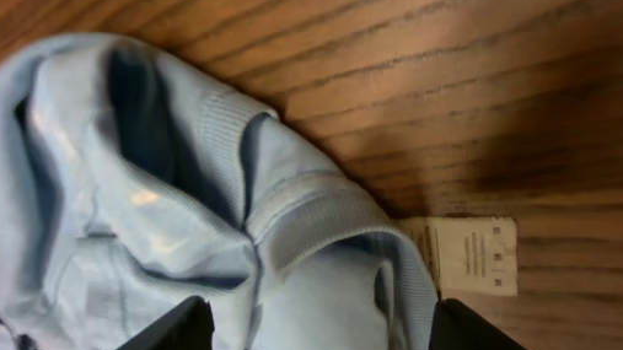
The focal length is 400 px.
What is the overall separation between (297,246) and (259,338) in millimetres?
47

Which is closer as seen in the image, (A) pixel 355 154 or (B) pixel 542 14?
(B) pixel 542 14

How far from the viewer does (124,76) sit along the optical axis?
0.135 metres

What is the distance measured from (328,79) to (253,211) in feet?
0.160

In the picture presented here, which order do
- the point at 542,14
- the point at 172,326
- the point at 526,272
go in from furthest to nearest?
the point at 526,272 → the point at 542,14 → the point at 172,326

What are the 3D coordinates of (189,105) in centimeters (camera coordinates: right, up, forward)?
(-4.1, 2.3, 13.4)

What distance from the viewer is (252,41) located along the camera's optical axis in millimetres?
130

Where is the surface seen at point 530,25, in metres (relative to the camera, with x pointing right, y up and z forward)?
(0.055, 0.038, 0.098)

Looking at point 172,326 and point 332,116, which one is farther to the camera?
point 332,116

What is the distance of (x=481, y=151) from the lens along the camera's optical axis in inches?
4.44

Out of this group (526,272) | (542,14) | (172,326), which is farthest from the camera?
(526,272)

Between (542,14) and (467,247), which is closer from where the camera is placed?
(542,14)

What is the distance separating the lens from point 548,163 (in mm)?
106

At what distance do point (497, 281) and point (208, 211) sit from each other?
0.310 feet

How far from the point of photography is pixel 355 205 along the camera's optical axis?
117 mm

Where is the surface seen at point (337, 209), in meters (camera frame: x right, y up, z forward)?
(0.008, -0.010, 0.116)

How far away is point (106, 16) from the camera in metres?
0.151

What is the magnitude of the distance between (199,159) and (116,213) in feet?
0.110

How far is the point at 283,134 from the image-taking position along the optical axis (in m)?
0.129

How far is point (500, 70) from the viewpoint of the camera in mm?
104

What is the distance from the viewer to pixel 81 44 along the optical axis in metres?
0.137

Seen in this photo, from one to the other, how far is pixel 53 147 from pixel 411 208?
131 millimetres

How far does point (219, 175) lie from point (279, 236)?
0.032 m
